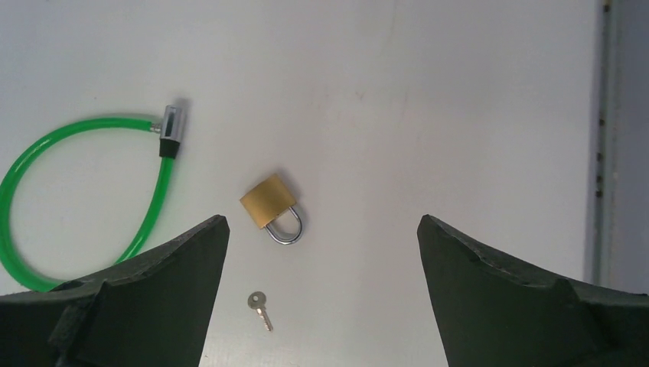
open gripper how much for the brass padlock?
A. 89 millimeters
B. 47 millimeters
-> B
